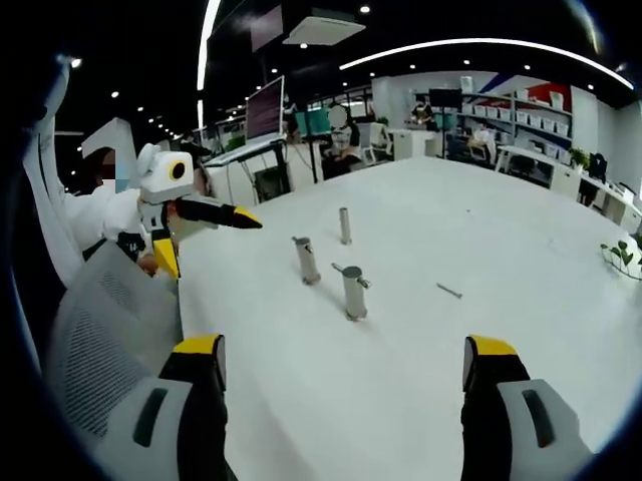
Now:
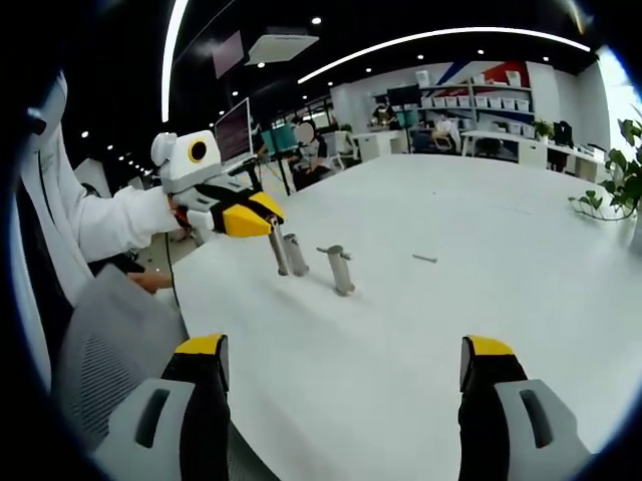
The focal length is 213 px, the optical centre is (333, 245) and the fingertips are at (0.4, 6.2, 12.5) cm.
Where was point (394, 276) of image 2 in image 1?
[412, 306]
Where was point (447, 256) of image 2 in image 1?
[472, 291]
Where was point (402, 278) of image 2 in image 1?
[420, 310]
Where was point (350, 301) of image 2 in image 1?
[360, 329]
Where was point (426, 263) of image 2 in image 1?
[449, 297]
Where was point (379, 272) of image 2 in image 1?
[397, 298]
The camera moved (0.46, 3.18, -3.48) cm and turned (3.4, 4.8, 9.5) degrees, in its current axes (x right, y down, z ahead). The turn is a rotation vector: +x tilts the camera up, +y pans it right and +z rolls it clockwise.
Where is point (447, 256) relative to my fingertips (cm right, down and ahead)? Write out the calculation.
Same point in image 1: (472, 291)
Lens distortion: too large to triangulate
Depth ~ 28.2 cm
Right of the camera ~ 16.8 cm
Down from the camera ~ 1.6 cm
Offset = (right, down, depth) - fingertips = (16.8, 1.6, 28.2) - (0.4, 6.2, 12.5) = (16.4, -4.6, 15.7) cm
Between the fingers? no
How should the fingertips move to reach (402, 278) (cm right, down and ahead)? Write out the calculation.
Same point in image 1: (420, 310)
Lens distortion: too large to triangulate
Depth ~ 27.0 cm
Right of the camera ~ 9.2 cm
Down from the camera ~ 4.4 cm
Offset = (right, down, depth) - fingertips = (9.2, 4.4, 27.0) - (0.4, 6.2, 12.5) = (8.8, -1.8, 14.5) cm
Between the fingers? no
